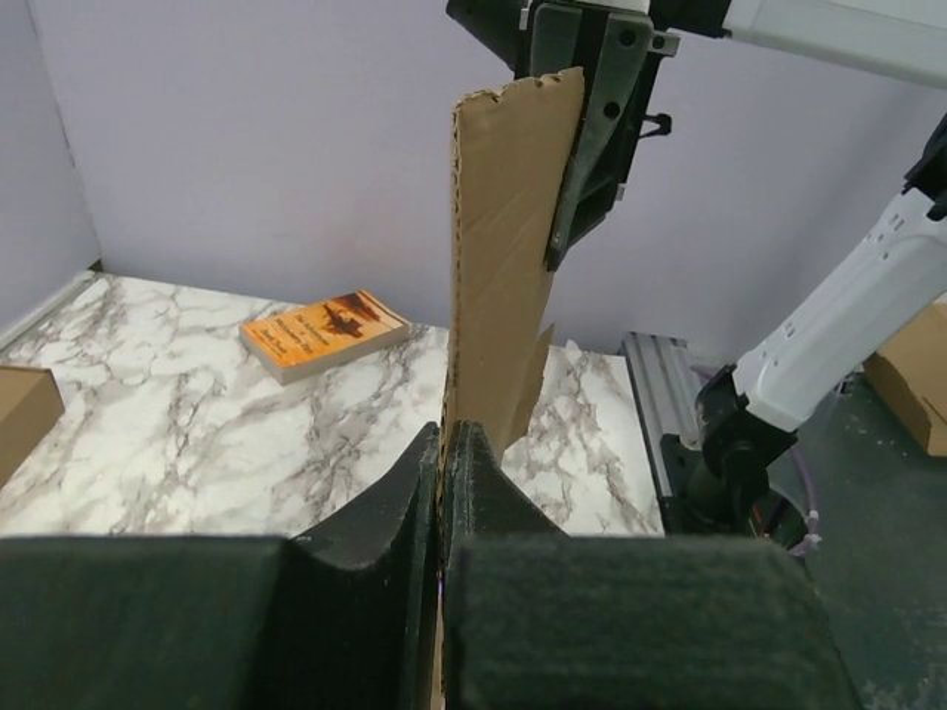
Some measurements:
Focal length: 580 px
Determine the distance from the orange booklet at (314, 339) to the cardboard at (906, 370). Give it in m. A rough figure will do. 0.75 metres.
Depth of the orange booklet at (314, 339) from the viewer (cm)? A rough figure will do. 68 centimetres.
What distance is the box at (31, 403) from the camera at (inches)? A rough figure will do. 20 inches.
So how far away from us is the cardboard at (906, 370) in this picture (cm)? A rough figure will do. 74 centimetres.
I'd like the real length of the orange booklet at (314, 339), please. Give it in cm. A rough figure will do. 18 centimetres.
